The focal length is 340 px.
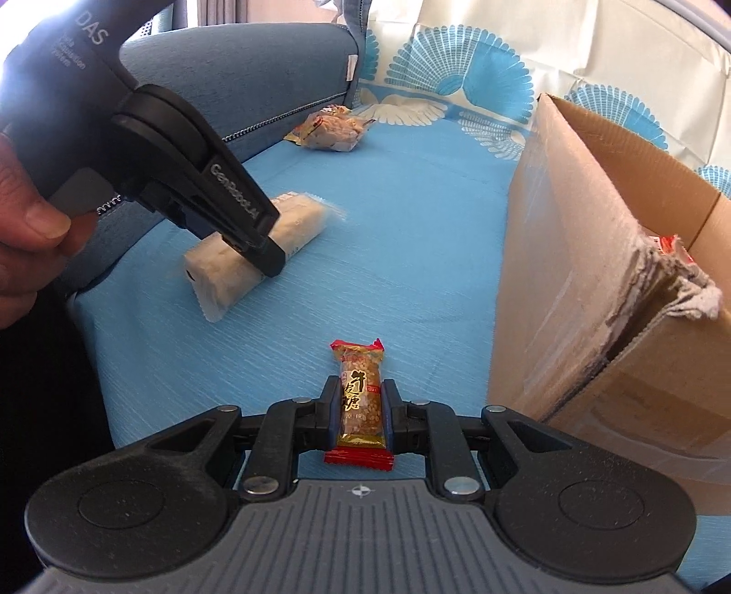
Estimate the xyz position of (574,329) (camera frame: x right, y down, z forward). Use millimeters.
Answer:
(66, 7, 92)

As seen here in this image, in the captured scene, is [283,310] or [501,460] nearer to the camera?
[501,460]

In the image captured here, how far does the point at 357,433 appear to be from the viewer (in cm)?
11.7

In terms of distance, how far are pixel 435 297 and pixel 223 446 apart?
0.179m

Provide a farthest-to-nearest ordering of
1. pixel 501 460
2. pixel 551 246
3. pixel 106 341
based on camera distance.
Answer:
1. pixel 106 341
2. pixel 551 246
3. pixel 501 460

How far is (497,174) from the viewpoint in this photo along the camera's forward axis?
38.6 cm

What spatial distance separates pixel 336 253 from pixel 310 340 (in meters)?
0.081

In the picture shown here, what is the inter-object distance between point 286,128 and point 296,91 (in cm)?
5.5

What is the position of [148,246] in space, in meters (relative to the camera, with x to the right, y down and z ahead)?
(-0.170, -0.047, 0.230)

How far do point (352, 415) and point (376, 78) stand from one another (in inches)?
24.18

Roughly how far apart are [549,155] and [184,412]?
25.5cm

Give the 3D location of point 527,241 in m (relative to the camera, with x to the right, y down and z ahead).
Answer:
(0.102, -0.040, 0.192)

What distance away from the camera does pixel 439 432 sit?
0.077m

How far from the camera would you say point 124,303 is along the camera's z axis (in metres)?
0.189

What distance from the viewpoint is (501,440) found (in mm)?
71

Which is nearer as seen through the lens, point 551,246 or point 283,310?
point 551,246

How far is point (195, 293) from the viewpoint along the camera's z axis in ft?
0.667

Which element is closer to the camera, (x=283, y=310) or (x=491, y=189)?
(x=283, y=310)

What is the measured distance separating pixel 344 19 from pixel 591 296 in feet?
2.196

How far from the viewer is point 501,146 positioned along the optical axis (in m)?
0.469

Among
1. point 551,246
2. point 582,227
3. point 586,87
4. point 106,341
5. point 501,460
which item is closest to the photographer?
point 501,460

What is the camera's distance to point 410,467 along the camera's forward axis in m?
0.135

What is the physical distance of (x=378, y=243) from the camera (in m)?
0.260
